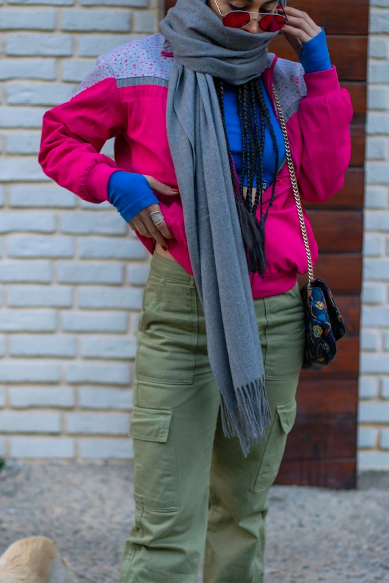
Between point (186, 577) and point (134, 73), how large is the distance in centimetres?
132

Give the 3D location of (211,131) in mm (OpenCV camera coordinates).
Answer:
(40, -383, 2373)

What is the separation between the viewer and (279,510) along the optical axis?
423 centimetres

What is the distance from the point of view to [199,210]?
2.40 metres

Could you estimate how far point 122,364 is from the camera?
15.0 feet

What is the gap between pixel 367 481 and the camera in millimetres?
4532

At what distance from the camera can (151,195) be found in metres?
2.39

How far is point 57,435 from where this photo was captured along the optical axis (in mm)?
4620

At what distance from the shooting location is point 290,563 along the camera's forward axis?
378 cm

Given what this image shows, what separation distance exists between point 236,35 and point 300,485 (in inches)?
102

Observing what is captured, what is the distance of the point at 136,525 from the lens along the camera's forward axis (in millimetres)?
2538

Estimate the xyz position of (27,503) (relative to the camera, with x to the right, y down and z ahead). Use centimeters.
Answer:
(-73, 93, 421)

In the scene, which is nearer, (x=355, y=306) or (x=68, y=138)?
(x=68, y=138)

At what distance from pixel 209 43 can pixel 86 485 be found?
255 centimetres

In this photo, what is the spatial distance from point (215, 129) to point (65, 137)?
0.40m

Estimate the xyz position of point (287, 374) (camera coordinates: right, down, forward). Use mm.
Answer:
(254, 226, 2639)

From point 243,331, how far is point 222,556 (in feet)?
2.51

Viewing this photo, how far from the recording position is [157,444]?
8.15 feet

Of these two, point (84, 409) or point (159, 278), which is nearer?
point (159, 278)

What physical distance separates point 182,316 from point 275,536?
5.91 ft

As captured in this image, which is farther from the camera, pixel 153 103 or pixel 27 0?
pixel 27 0
